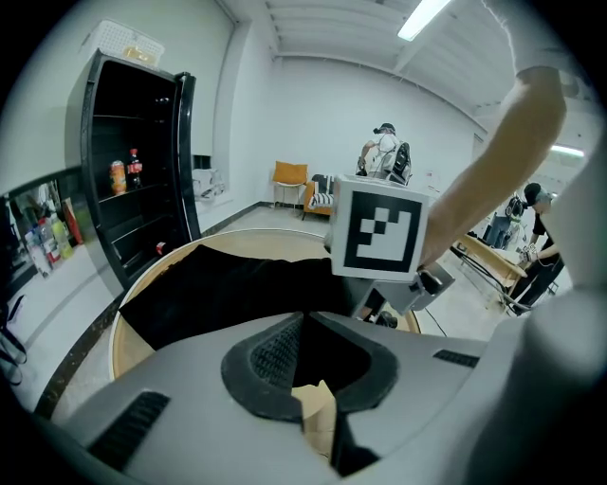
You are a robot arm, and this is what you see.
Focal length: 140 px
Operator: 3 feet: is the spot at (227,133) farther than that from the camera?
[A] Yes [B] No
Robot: [A] Yes
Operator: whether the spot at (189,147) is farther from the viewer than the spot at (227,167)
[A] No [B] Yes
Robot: [A] No
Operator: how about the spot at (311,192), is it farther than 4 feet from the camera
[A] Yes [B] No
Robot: [A] Yes
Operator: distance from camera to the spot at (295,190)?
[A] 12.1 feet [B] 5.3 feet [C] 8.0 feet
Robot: [C] 8.0 feet
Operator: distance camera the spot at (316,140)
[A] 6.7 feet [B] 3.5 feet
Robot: [A] 6.7 feet
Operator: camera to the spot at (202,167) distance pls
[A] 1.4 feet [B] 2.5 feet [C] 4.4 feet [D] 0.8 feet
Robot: [C] 4.4 feet
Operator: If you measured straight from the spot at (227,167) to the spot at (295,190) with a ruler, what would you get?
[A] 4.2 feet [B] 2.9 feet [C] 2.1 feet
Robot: [A] 4.2 feet
